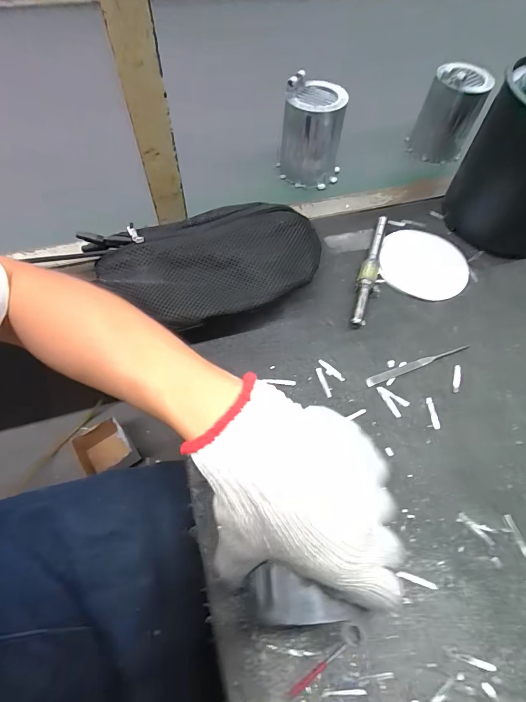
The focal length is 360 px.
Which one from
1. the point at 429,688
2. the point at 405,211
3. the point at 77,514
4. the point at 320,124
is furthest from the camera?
the point at 405,211

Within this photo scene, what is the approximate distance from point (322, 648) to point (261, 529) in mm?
173

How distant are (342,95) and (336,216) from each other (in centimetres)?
15.6

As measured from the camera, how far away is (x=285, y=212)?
42.6 cm

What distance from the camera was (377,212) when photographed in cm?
53.9

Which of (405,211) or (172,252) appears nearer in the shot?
(172,252)

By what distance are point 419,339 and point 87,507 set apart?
0.436 m

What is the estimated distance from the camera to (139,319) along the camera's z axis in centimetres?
26.0

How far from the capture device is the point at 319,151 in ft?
1.851

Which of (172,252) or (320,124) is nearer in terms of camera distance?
(172,252)

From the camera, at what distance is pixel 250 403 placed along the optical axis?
0.203 m

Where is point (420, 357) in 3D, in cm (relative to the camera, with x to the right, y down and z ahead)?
(18.7, 0.8, 42.2)

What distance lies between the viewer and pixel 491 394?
407 mm

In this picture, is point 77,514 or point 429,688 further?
point 77,514

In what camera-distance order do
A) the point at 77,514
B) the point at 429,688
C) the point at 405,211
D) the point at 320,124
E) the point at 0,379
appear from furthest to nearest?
the point at 0,379, the point at 405,211, the point at 320,124, the point at 77,514, the point at 429,688

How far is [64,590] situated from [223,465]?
12.43 inches

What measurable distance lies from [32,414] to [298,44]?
1454mm

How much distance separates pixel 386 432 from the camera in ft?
1.244

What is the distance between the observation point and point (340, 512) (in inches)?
8.20

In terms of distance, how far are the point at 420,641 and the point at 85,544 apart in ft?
1.098

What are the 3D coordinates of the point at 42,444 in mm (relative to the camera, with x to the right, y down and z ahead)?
(-696, 294, 1123)

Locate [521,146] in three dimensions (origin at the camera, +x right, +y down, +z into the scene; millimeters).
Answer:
(300, -237, 414)

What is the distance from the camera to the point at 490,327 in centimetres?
45.1
